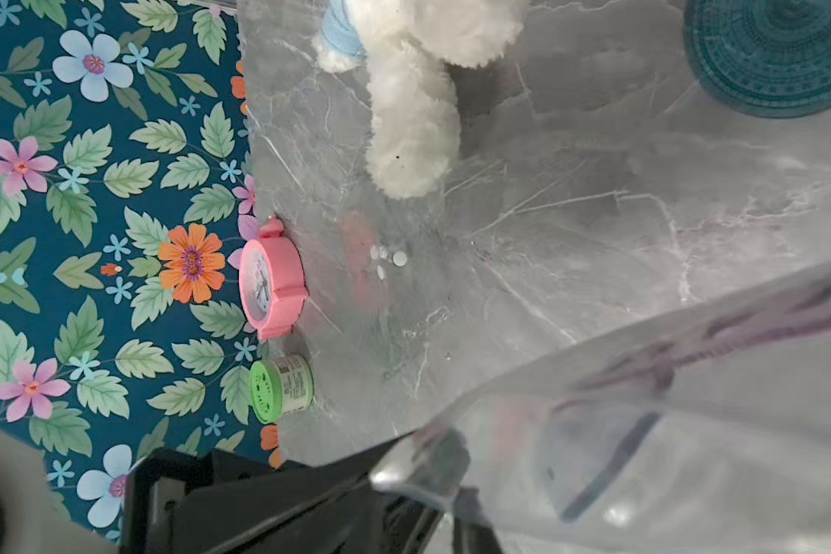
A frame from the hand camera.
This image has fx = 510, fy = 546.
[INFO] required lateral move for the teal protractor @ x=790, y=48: right
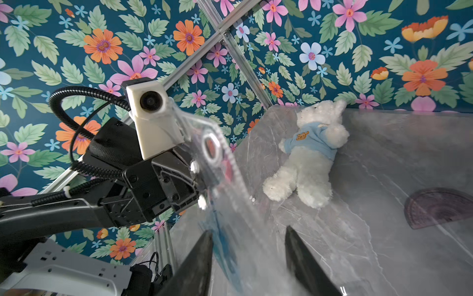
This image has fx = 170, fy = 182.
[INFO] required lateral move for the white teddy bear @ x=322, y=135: right
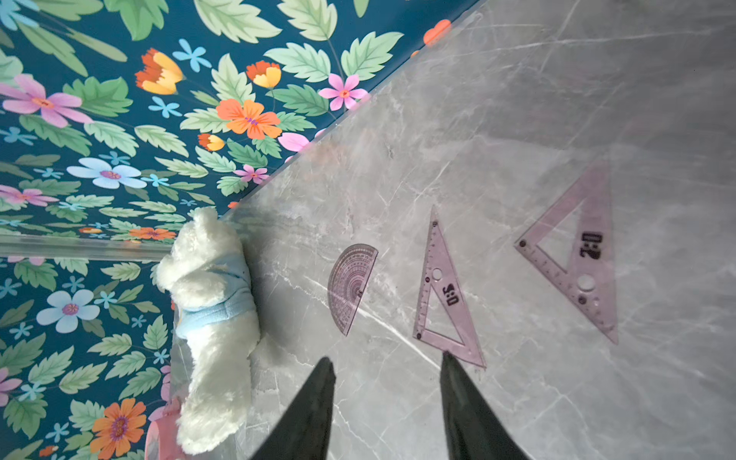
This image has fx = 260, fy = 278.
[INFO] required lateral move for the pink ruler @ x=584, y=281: right
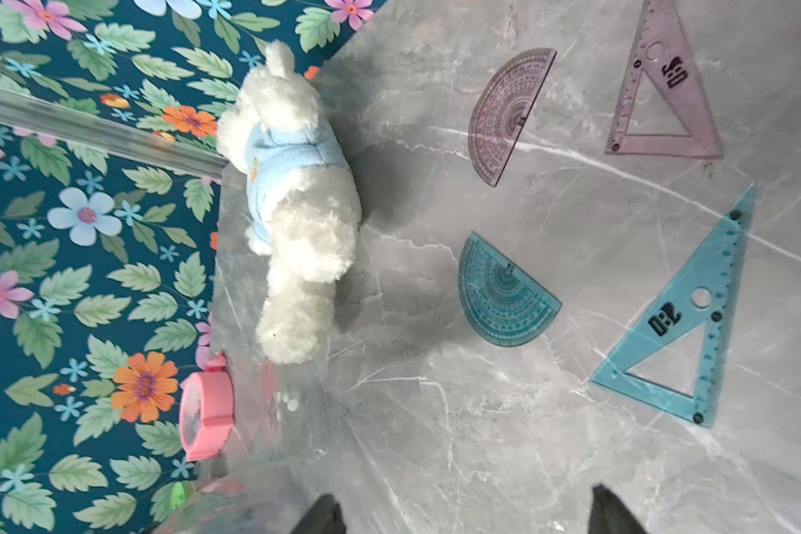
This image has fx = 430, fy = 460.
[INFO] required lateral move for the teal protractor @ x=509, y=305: right
